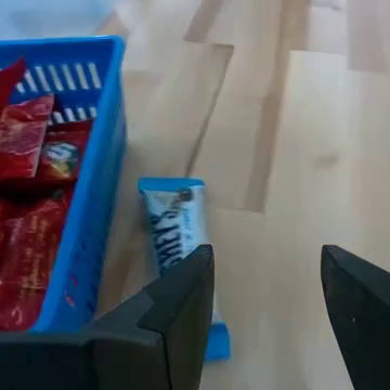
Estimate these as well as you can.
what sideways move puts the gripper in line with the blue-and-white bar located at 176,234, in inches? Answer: 1.5 inches to the left, roughly.
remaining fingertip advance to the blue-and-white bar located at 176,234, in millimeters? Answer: 44 millimeters forward.
